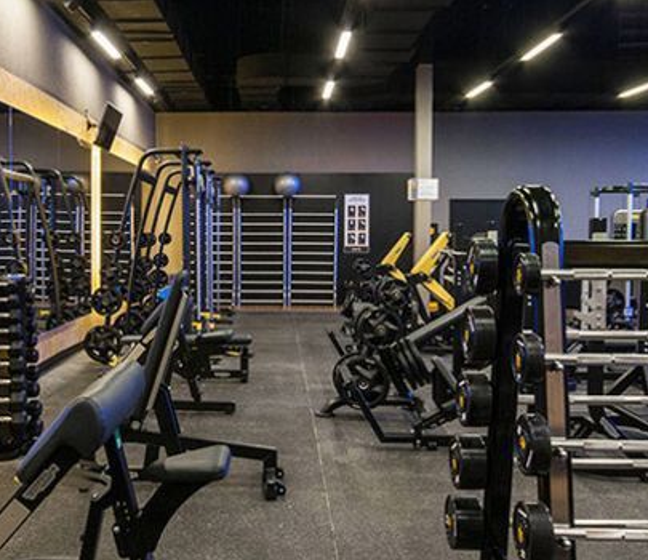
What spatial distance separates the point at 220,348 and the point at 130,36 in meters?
3.87

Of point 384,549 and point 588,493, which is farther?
point 588,493

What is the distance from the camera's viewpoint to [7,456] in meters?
3.03

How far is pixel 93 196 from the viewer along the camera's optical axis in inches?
301

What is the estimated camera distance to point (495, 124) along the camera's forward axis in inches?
476

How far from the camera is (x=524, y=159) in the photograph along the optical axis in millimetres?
12136

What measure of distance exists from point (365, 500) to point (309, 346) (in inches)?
177

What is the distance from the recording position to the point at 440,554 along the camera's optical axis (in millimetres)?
2938

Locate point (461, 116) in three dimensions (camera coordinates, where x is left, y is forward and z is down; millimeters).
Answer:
(-2471, 12052, -3030)

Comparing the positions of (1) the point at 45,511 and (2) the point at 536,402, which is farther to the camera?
(1) the point at 45,511

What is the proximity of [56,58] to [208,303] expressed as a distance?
3073 mm

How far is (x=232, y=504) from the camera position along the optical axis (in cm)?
330

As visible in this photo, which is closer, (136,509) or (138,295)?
(136,509)

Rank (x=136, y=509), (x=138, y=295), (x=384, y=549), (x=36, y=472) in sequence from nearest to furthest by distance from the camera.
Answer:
(x=36, y=472) → (x=136, y=509) → (x=384, y=549) → (x=138, y=295)

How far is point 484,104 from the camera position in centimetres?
1187

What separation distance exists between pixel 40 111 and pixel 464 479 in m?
5.15

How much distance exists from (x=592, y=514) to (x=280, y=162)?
8.91m

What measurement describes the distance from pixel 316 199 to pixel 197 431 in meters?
7.46

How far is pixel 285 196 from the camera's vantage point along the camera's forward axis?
11.1 metres

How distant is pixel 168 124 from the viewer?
1145 centimetres

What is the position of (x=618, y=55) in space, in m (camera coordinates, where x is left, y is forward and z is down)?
(-4.61, 10.67, -3.60)

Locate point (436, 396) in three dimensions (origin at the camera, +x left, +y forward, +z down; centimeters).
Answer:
(-74, 463, 77)

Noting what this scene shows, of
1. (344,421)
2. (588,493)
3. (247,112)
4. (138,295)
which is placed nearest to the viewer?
(588,493)
